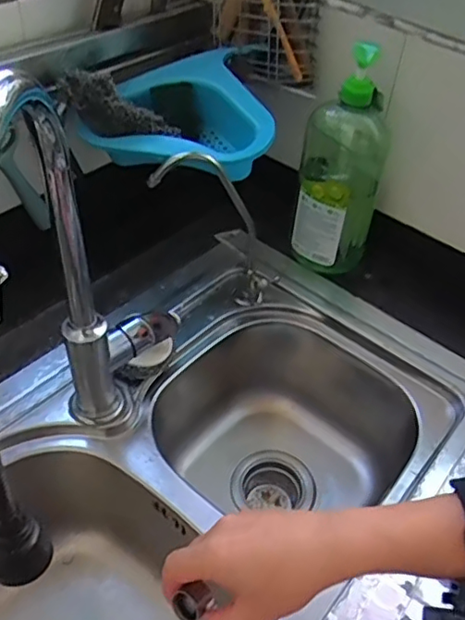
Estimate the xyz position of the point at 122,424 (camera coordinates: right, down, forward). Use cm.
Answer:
(-12.1, 12.6, 65.5)

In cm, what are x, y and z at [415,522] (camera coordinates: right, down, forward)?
(11.2, 13.0, 35.3)

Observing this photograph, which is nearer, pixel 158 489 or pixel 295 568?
pixel 295 568

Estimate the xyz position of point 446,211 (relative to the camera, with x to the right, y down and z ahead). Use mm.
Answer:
(421, -194, 1143)

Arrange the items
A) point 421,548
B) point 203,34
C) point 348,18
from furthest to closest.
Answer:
point 203,34
point 348,18
point 421,548

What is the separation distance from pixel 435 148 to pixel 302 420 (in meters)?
0.50

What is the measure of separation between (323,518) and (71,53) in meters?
0.60

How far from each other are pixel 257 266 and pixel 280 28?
315 mm

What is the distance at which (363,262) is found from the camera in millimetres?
863

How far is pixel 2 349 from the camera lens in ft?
2.38

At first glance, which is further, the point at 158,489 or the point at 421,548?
the point at 158,489

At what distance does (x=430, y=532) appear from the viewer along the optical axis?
34.7 centimetres

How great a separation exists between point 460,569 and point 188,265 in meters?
0.60

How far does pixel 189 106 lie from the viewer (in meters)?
0.78

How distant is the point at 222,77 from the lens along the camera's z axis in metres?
0.76

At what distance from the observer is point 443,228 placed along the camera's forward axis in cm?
119.1

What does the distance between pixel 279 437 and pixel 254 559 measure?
48.5 centimetres

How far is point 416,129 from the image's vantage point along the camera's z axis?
937mm

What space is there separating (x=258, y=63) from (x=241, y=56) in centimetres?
3.7

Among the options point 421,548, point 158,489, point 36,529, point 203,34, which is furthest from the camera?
point 203,34

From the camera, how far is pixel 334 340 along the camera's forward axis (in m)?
0.79

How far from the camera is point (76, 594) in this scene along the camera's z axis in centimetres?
68.1

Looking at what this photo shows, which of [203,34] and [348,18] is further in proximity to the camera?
[203,34]
